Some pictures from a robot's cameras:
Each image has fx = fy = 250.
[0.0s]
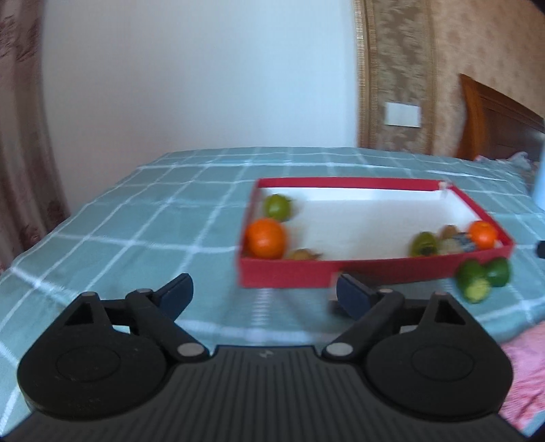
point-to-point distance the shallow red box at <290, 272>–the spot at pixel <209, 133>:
76 centimetres.
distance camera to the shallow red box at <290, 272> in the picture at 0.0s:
20 centimetres.
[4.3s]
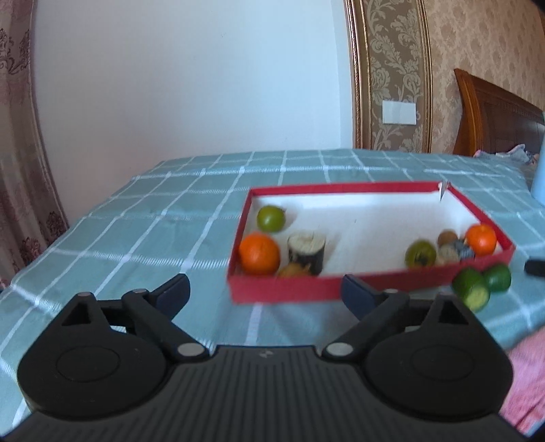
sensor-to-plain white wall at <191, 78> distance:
75 centimetres.
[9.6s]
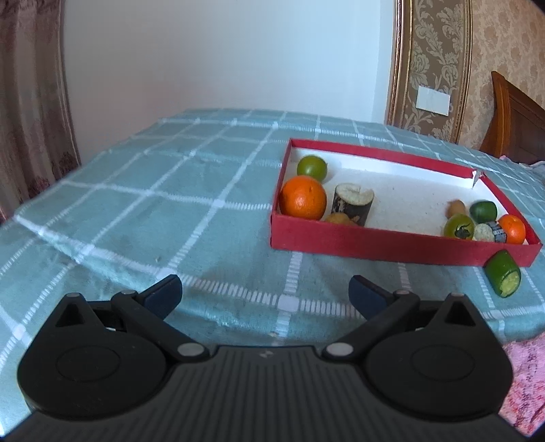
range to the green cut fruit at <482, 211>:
21 centimetres.
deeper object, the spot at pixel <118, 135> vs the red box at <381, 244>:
The spot at pixel <118, 135>.
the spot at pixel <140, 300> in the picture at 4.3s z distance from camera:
9 centimetres.
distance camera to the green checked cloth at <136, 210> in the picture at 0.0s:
36 centimetres.
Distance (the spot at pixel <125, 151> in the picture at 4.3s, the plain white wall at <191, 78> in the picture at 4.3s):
35 centimetres.
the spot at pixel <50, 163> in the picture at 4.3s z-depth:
74 centimetres.
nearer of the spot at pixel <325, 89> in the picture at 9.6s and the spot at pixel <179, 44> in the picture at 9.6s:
The spot at pixel <179, 44> in the picture at 9.6s.
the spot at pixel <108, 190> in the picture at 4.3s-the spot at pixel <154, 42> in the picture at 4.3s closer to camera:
The spot at pixel <154, 42> in the picture at 4.3s.
